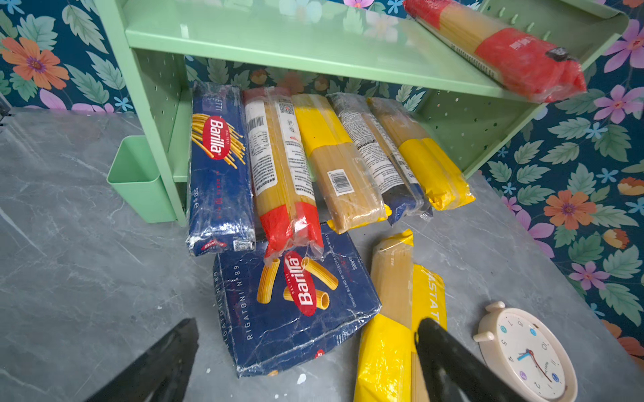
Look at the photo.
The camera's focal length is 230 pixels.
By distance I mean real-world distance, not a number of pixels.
How far from point (86,330) is point (429,358)? Write numbers in words.
thirty-nine centimetres
How far from point (112,138) is point (75,221)? Write numbers in words.
nineteen centimetres
How far from point (572,356) is point (415,187)? Write numbers in words.
forty-three centimetres
